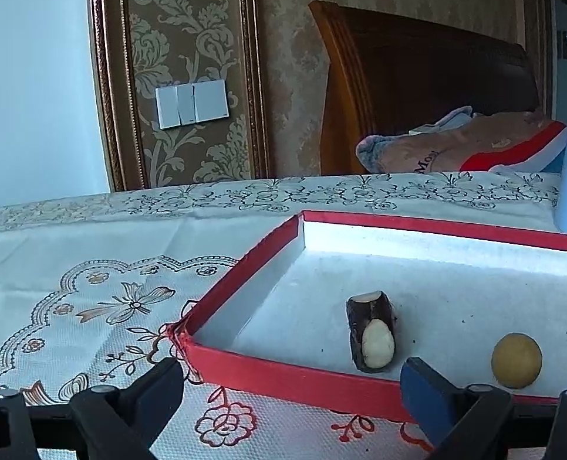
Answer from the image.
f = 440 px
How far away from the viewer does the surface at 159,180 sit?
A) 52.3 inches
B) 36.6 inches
B
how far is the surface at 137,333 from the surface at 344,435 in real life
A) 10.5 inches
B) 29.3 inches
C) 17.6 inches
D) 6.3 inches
D
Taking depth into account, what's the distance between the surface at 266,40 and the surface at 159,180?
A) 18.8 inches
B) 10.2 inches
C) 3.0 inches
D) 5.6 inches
A
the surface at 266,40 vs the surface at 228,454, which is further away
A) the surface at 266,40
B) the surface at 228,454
A
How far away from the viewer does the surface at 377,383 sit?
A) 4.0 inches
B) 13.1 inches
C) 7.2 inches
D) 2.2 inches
C
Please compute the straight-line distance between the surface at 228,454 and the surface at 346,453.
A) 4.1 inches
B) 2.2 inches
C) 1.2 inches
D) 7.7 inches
B
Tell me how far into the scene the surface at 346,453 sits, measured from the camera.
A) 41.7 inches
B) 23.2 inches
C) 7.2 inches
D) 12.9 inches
C
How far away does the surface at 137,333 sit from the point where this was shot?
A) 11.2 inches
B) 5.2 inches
A
